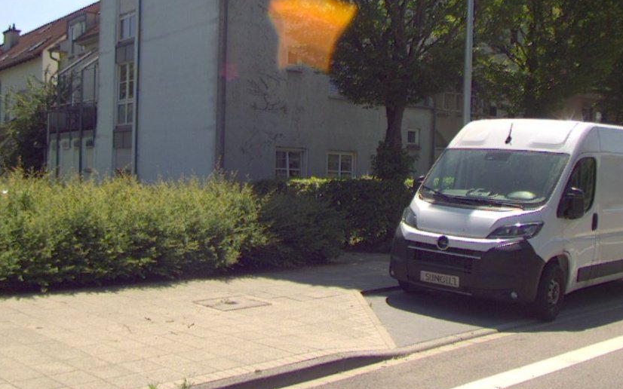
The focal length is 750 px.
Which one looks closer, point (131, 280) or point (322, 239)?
point (131, 280)

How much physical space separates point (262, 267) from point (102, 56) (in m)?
16.4

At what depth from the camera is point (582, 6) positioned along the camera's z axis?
18458mm

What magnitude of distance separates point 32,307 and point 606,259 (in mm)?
7445

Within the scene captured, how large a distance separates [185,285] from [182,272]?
95cm

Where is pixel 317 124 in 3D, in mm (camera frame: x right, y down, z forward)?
(122, -1985, 22125)

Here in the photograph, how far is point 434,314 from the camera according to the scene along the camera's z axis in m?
8.94

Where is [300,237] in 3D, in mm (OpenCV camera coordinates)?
(-209, 652, 12105)

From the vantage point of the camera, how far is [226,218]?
11027mm

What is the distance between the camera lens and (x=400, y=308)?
9.15 metres

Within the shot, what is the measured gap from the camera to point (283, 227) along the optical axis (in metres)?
11.9

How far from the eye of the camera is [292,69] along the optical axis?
2143 centimetres

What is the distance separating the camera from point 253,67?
67.3 ft

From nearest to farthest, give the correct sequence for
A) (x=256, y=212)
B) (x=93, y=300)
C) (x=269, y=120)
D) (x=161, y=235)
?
(x=93, y=300) < (x=161, y=235) < (x=256, y=212) < (x=269, y=120)

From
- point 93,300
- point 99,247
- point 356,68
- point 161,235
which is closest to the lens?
point 93,300

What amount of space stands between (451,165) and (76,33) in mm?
26136

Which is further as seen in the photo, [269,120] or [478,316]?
[269,120]

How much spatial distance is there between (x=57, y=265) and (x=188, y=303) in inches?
70.2

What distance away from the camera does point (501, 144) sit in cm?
1055

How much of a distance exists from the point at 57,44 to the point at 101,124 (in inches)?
390

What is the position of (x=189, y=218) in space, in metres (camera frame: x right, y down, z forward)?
(-1.67, 0.31, 10.09)

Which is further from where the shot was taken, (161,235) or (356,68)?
(356,68)

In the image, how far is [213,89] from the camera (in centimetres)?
1999
